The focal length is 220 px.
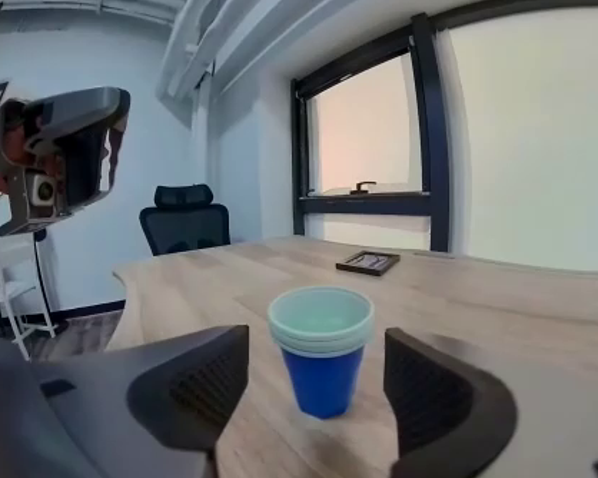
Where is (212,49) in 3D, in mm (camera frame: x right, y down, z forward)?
(-595, -1231, 1074)

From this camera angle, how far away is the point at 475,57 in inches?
21.68

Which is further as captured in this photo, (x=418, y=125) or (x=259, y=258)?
(x=418, y=125)

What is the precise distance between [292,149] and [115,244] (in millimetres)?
1732

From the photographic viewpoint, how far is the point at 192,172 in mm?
1691

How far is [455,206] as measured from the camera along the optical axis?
0.744 m

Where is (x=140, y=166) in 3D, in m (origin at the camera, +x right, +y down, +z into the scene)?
(-1.434, -0.626, 1.653)

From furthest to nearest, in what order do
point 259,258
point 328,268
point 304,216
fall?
point 304,216
point 259,258
point 328,268

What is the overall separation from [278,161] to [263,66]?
2.082ft

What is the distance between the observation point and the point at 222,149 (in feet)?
5.640

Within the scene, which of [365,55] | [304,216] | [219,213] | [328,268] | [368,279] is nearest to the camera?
[368,279]

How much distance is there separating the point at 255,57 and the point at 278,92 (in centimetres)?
33.1

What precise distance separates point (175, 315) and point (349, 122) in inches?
48.36

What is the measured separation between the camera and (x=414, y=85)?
78.6 cm

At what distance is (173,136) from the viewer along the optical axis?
179.2 centimetres

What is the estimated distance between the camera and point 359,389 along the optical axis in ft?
0.514

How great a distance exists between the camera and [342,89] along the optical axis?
109.8cm

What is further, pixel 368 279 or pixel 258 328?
pixel 368 279

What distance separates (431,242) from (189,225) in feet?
4.088

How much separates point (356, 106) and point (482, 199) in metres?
0.816

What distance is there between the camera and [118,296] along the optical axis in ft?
5.510

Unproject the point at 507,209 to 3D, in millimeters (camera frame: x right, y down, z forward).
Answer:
(800, -101, 614)
